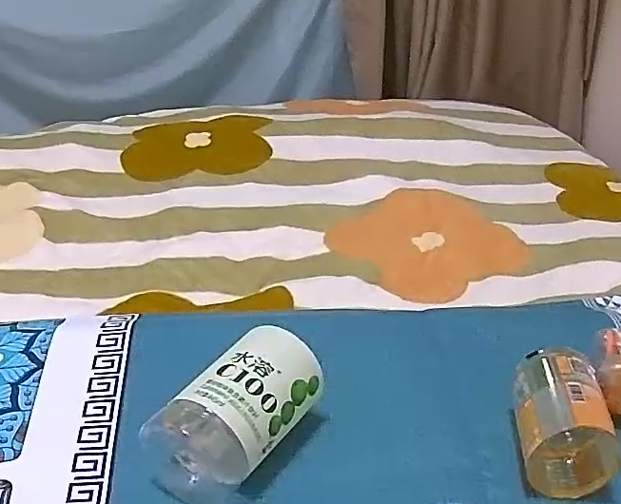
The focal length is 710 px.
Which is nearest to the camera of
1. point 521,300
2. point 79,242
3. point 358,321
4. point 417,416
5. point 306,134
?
point 417,416

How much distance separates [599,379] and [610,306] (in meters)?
0.166

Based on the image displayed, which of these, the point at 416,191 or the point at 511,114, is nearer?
the point at 416,191

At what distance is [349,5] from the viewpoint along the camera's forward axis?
1.563m

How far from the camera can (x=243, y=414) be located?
1.251ft

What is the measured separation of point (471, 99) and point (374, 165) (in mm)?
585

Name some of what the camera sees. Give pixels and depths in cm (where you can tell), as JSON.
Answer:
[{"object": "green-labelled clear cup", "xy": [238, 416]}, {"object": "flowered bedspread", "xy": [100, 222], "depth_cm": 105.3}]

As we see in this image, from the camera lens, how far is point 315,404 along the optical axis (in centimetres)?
46.6

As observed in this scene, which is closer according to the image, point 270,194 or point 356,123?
point 270,194

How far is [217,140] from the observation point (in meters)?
1.254

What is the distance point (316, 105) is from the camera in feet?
4.808

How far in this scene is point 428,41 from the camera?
1.587 m

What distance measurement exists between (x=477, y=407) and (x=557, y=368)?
2.95 inches

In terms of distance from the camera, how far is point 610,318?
0.567 m

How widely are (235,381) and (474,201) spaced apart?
0.802m

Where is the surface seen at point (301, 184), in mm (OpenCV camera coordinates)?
(-13, -108, 1139)

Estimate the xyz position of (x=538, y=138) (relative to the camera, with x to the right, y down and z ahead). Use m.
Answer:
(0.460, -0.249, 1.393)

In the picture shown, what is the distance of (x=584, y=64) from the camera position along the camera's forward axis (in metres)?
1.535
